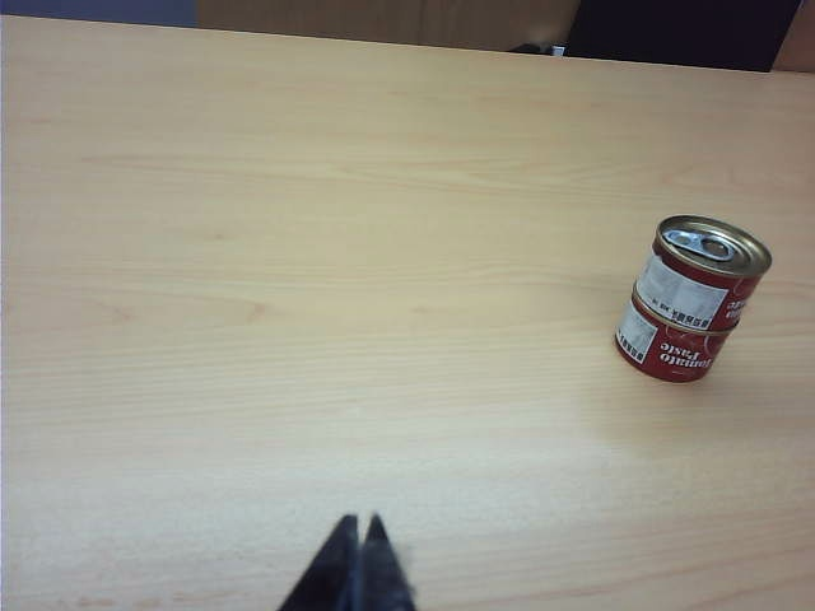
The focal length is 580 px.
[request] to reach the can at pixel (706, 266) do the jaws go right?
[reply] Yep
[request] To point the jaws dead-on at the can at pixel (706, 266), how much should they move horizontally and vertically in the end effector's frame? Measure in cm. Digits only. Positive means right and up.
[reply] (14.6, -4.0)
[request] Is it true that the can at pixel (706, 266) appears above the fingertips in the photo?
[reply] Yep
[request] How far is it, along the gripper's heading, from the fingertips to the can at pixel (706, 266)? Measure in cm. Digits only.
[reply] 19.1
